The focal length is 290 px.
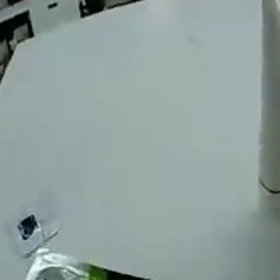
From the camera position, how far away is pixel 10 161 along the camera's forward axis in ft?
1.290

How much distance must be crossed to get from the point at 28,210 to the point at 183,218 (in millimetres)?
178

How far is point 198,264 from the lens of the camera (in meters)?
0.209

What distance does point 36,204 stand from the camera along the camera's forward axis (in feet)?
1.023

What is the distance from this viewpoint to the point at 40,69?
0.652 metres

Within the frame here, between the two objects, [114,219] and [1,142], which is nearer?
[114,219]

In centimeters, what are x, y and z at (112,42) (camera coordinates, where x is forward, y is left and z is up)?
(67.6, 7.7, 22.8)

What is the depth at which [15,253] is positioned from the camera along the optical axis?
26.7cm

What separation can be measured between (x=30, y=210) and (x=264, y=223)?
0.245 m

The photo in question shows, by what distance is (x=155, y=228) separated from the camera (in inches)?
9.74

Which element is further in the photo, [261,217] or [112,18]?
[112,18]

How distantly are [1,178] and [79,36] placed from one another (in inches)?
21.18

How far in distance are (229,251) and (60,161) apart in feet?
0.767

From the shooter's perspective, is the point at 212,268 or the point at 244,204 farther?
the point at 244,204

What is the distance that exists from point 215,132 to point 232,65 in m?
0.180

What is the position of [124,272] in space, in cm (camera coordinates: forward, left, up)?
(22.2, 1.9, -10.4)

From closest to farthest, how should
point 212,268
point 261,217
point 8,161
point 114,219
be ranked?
1. point 212,268
2. point 261,217
3. point 114,219
4. point 8,161

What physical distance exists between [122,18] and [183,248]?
77.8cm

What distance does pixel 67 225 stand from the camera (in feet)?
0.908

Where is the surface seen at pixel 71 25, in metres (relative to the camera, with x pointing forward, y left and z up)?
(0.953, 0.265, 0.385)

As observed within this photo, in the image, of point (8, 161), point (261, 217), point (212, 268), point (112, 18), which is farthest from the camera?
point (112, 18)

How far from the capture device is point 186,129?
0.343 meters

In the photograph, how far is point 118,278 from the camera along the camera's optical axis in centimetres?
21.8
